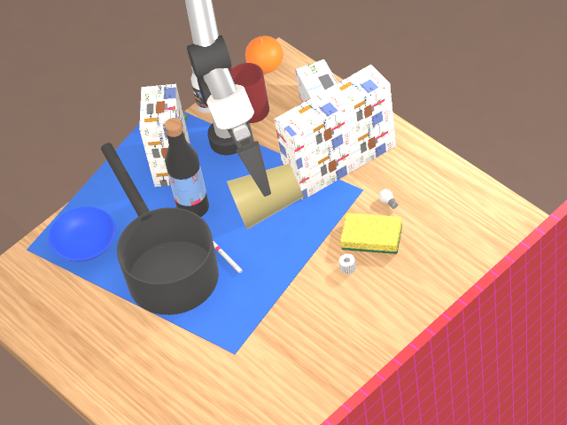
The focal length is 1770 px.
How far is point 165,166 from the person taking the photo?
10.693 ft

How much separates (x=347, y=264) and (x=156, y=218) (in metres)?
0.35

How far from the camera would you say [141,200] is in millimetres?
3160

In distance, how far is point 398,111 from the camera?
14.197 feet

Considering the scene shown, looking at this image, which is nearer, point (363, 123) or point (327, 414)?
point (327, 414)

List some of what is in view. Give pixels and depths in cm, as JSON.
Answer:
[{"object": "sponge", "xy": [371, 233], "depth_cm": 314.7}, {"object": "pot", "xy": [164, 252], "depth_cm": 320.0}]

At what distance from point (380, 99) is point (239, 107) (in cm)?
36.3

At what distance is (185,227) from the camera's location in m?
3.18

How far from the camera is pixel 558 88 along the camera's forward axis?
169.88 inches

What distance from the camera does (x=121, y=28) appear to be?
4.62 m

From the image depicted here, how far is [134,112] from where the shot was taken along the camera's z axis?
4424 millimetres

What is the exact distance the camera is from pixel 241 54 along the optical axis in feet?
14.79

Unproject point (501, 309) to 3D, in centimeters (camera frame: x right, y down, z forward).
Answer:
(37.4, 16.6, 302.0)

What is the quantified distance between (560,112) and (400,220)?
4.028 feet

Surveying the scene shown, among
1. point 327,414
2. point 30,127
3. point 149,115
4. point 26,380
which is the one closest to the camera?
point 327,414

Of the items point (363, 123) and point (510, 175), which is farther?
point (510, 175)

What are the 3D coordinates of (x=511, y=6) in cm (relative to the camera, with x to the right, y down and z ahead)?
(58.2, -52.6, 450.6)

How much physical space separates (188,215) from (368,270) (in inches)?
13.16
